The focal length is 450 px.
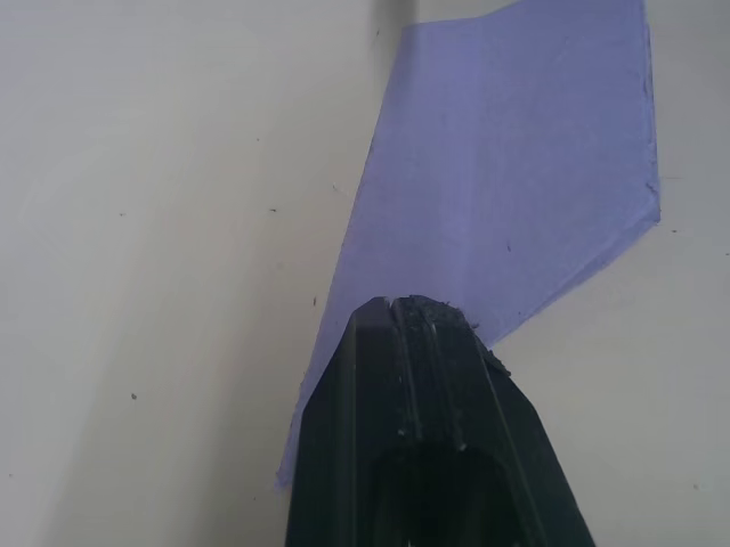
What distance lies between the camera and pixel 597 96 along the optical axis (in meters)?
0.122

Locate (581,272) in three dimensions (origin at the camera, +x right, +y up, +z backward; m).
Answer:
(0.047, 0.000, -0.098)

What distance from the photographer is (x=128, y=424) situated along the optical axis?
100mm

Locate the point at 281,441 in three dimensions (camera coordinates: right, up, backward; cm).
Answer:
(-1.8, -3.6, -9.4)

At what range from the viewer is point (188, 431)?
98 mm

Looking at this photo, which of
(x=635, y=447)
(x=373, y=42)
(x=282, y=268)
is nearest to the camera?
(x=635, y=447)

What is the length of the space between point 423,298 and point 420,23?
0.116 m

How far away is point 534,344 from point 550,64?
0.287ft

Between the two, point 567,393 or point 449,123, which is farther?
point 449,123

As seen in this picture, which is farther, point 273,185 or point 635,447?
point 273,185

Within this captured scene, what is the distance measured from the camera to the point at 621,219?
0.103 metres

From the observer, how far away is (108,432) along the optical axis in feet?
0.326

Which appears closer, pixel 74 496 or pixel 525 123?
pixel 74 496

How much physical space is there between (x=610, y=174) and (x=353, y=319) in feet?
0.251

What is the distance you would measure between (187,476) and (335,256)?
60mm

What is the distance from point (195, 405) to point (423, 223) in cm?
6.8

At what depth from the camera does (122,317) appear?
0.113 m

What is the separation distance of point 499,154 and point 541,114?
1.9 cm

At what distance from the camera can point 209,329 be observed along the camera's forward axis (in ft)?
0.359

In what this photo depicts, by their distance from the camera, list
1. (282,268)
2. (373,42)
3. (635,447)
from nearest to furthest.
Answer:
(635,447), (282,268), (373,42)

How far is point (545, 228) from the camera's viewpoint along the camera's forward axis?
0.341 ft

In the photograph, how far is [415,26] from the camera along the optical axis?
155 mm

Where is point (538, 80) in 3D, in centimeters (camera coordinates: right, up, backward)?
(5.1, 5.6, -13.0)
